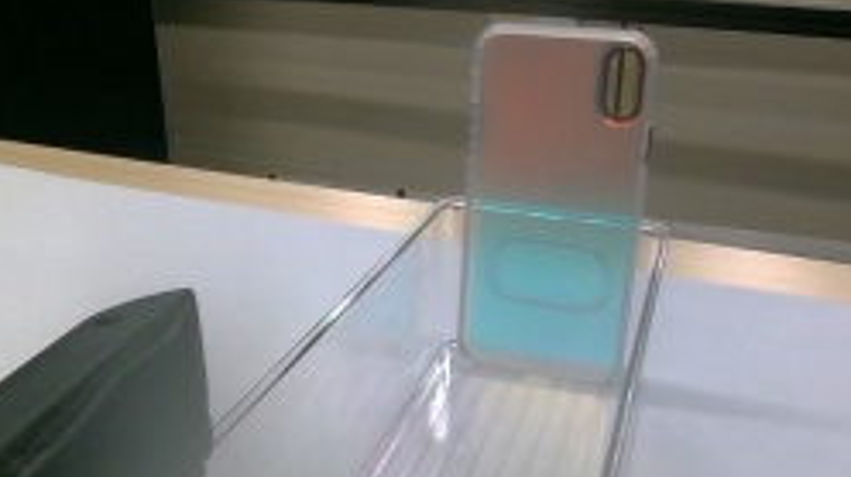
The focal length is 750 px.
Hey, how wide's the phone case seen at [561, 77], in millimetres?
Probably around 74 mm.
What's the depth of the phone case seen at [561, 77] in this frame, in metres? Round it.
Maybe 0.30 m.
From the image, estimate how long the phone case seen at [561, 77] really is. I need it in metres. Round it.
I'd guess 0.15 m.
